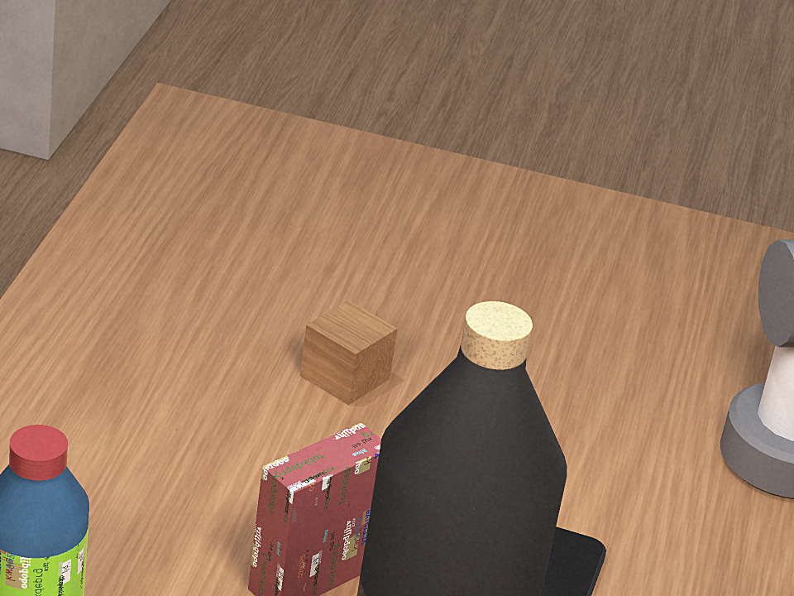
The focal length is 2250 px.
For this image, is the box @ (x=314, y=516) less than 0.6 metres away from the camera? Answer: no
How much distance lies between the bottle @ (x=468, y=475) and the box @ (x=314, y=516), point to point? Answer: 0.26 metres
Who's closer to the camera, the bottle @ (x=468, y=475) or pixel (x=332, y=349)? Answer: the bottle @ (x=468, y=475)
How far apart are the cube @ (x=348, y=352) and pixel (x=779, y=223) in real space, point to point? Answer: 2.00 metres
Is the distance from the camera to pixel (x=505, y=15) greater than the distance to the cube @ (x=348, y=352)? Answer: yes
Estimate the distance from the camera to pixel (x=160, y=32). Answer: 3.57 metres
quick q: pixel (x=383, y=419) farther from cam than pixel (x=12, y=524)? Answer: yes
distance camera pixel (x=387, y=348) Answer: 1.46 metres
